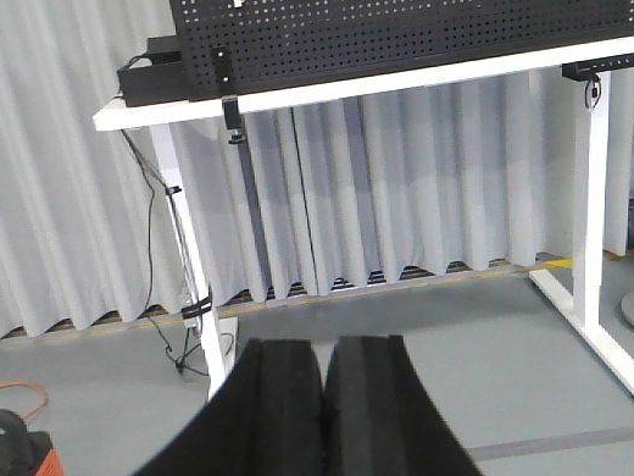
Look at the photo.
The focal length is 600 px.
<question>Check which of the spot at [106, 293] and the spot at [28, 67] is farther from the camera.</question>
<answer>In this photo, of the spot at [106, 293] and the spot at [28, 67], the more distant one is the spot at [106, 293].</answer>
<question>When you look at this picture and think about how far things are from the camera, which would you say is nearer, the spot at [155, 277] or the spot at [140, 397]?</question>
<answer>From the camera's viewpoint, the closer of the spot at [155, 277] and the spot at [140, 397] is the spot at [140, 397].</answer>
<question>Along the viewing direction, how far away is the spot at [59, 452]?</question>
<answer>In this image, the depth of the spot at [59, 452] is roughly 5.1 feet.</answer>
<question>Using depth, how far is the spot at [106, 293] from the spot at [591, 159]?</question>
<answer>The real-world distance between the spot at [106, 293] and the spot at [591, 159] is approximately 5.1 feet.</answer>
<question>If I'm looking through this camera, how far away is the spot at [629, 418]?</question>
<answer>Along the camera's viewing axis, the spot at [629, 418] is 4.5 feet out.</answer>
